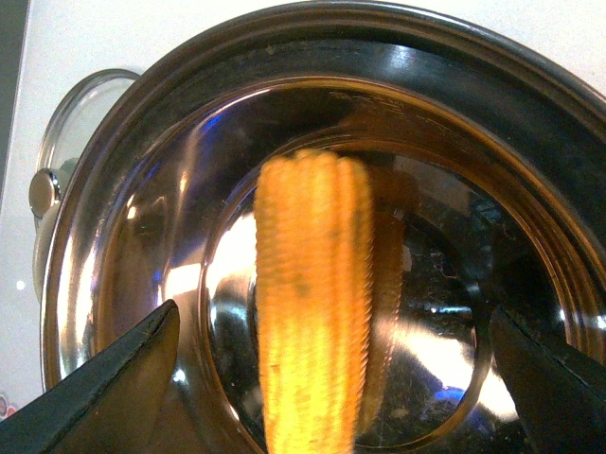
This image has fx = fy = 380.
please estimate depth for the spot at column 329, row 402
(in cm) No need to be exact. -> 15 cm
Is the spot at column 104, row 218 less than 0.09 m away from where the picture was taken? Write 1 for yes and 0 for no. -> 0
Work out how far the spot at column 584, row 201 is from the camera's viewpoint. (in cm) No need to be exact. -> 9 cm
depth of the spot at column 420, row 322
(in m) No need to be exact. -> 0.17 m
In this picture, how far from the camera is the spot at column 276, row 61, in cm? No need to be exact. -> 12 cm
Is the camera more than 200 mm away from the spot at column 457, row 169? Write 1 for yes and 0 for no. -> 0
